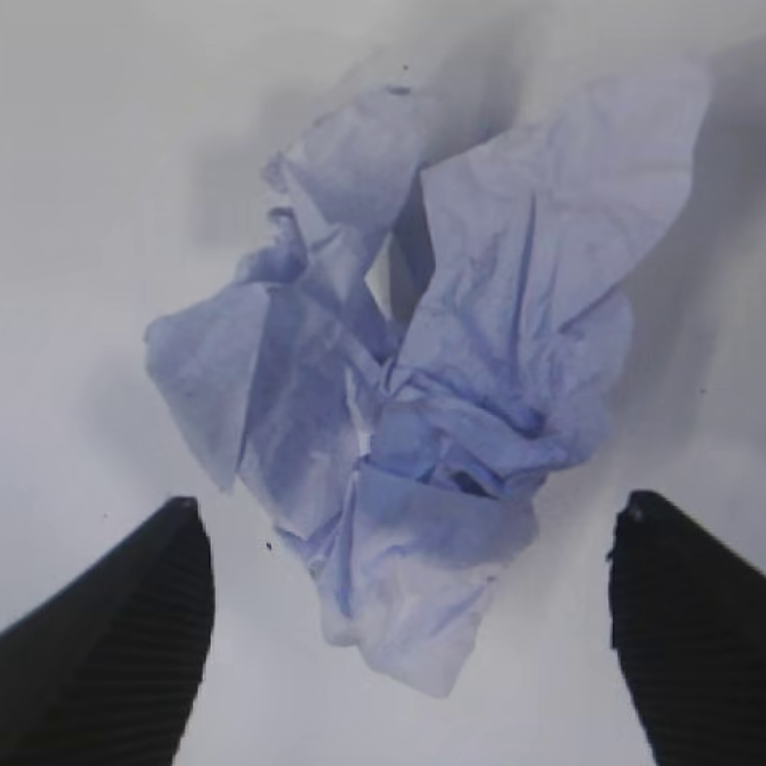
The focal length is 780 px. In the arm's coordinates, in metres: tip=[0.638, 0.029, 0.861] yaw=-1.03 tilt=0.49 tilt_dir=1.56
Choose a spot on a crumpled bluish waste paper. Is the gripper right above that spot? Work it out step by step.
Crumpled bluish waste paper: at (428, 401)
Where the gripper would land: (436, 489)
Offset right in the image ≈ -0.003 m
Offset up in the image ≈ 0.015 m
Image right, in the arm's axes = (cos(yaw), sin(yaw)) = (cos(-1.03), sin(-1.03)) = (0.515, -0.857)
Image up, in the arm's axes = (-sin(yaw), cos(yaw)) = (0.857, 0.515)
Move = offset right * image right + offset up * image up = -0.003 * (0.515, -0.857) + 0.015 * (0.857, 0.515) = (0.011, 0.010) m
Goal = tip + move = (0.638, 0.029) + (0.011, 0.010) = (0.649, 0.039) m
Distance to move = sqrt(0.011^2 + 0.010^2) = 0.015 m
Lined up (within 0.02 m)? 0.015 < 0.02, so yes
